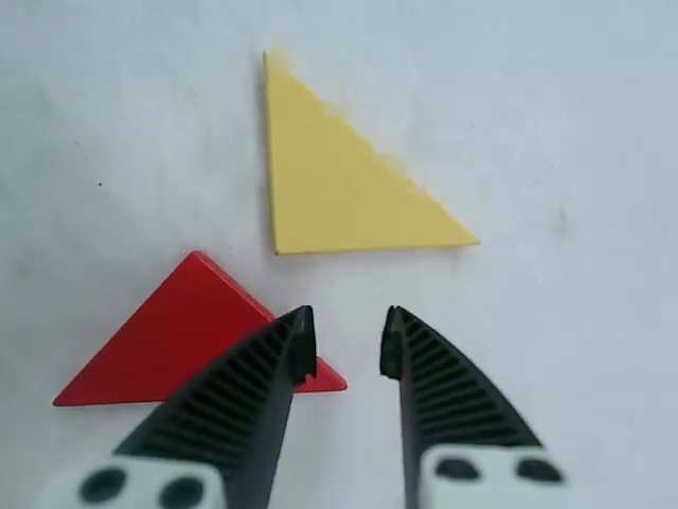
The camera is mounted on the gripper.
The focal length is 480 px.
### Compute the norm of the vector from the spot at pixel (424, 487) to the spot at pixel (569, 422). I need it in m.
0.124

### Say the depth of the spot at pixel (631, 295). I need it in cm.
17.0

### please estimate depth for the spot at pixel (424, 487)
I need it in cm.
7.3

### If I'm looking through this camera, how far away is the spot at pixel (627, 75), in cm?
16.5

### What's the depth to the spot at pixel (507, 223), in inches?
6.6

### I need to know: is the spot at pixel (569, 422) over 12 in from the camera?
no

